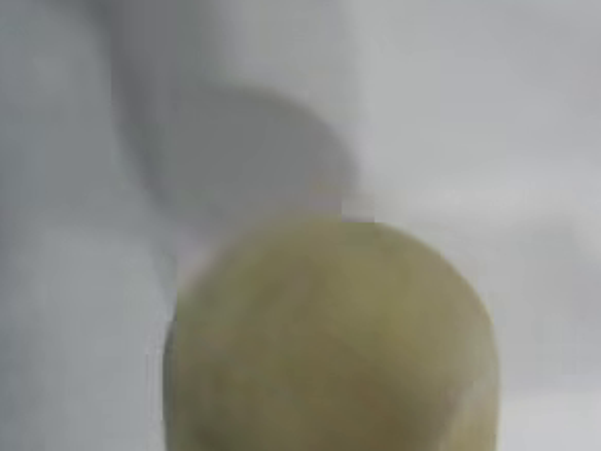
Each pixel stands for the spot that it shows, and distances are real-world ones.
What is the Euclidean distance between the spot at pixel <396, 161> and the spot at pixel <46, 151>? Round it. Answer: around 7 centimeters
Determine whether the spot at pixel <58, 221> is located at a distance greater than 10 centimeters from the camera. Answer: yes
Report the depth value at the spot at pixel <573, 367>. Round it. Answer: around 20 centimeters
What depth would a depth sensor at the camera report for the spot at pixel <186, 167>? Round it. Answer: around 22 centimeters
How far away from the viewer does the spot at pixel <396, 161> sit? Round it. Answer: around 21 centimeters
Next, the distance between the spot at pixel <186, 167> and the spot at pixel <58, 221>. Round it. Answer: around 3 centimeters
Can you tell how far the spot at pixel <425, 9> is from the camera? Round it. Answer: around 20 centimeters
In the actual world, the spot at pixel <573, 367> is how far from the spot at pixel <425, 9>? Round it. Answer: around 7 centimeters
